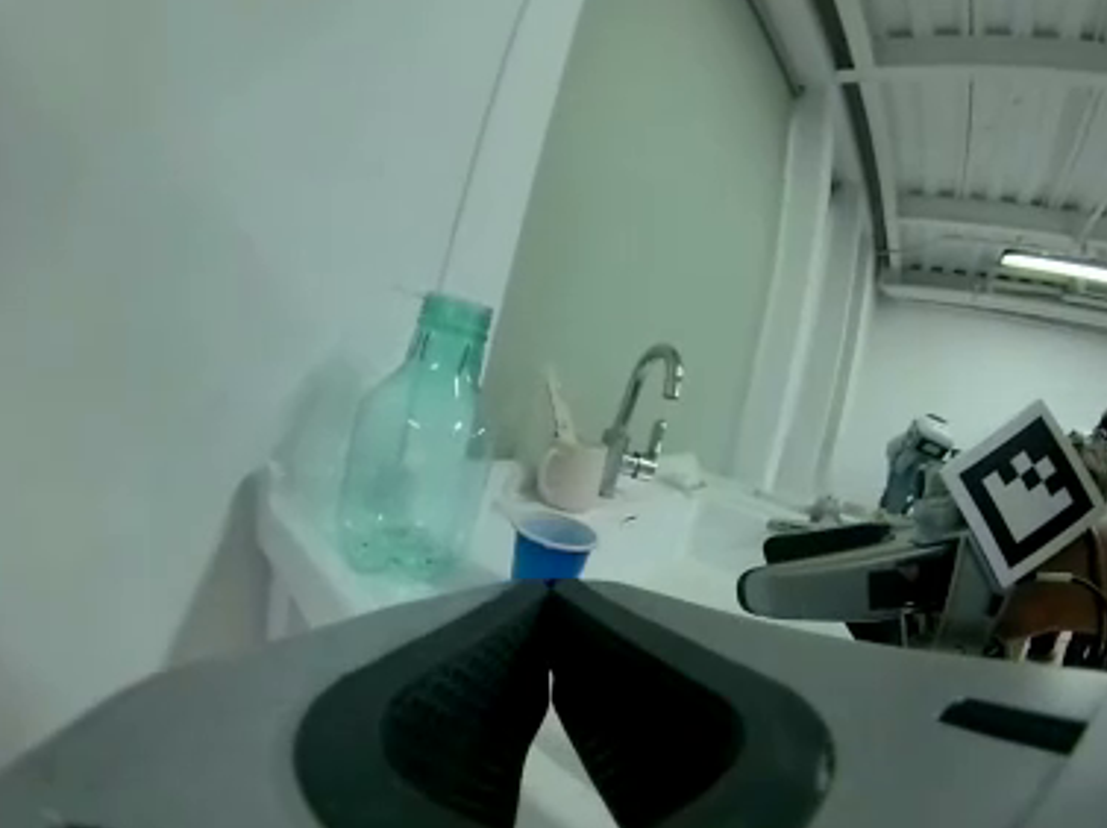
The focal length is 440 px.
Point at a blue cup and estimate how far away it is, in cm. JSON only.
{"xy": [547, 547], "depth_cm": 33.3}
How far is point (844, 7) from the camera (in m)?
1.369
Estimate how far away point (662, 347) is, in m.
0.646
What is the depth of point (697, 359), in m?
1.334
